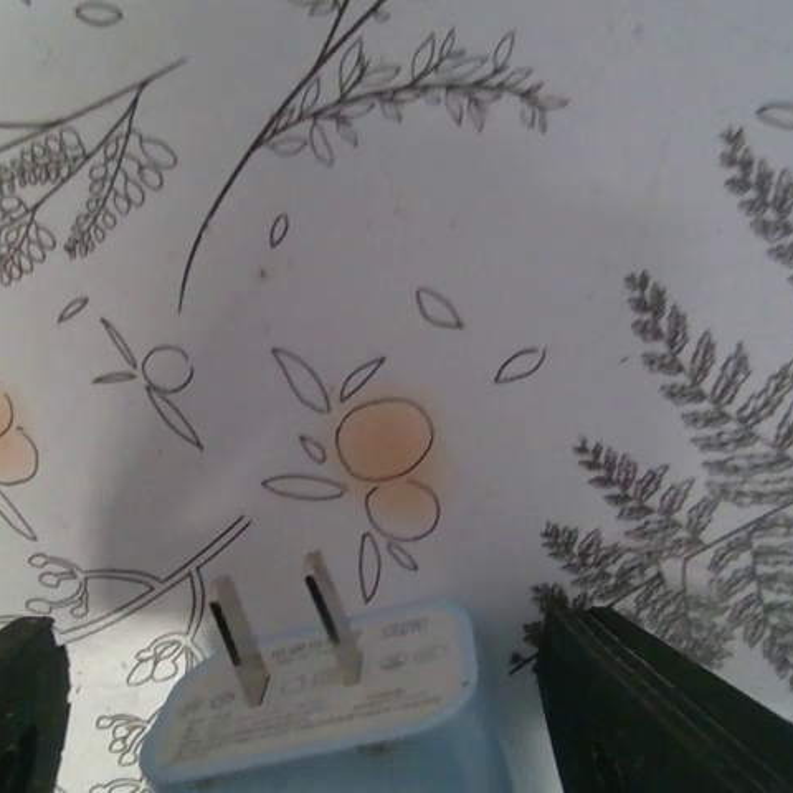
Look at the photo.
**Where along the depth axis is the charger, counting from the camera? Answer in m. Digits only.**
0.082

